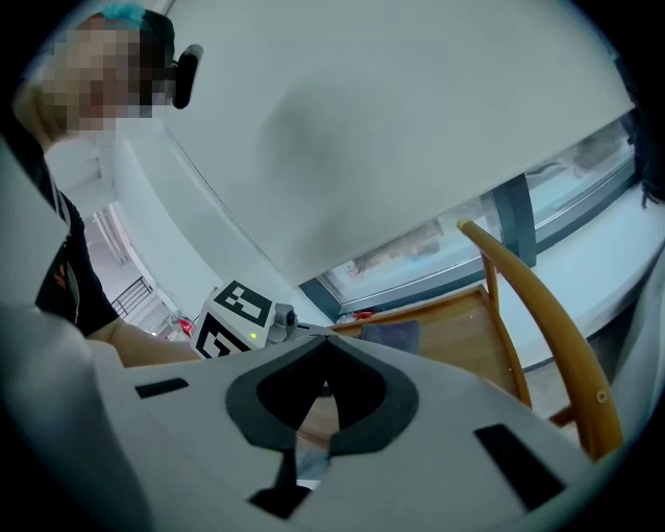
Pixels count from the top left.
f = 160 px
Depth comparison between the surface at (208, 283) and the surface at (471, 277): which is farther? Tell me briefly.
That would be the surface at (208, 283).
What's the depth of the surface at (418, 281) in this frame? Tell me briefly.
68.4 cm.
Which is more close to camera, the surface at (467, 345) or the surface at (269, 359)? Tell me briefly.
Should be the surface at (269, 359).
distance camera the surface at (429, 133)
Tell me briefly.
I'd say 25.9 cm.
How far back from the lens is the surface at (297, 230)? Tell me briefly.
54.6 cm, roughly.
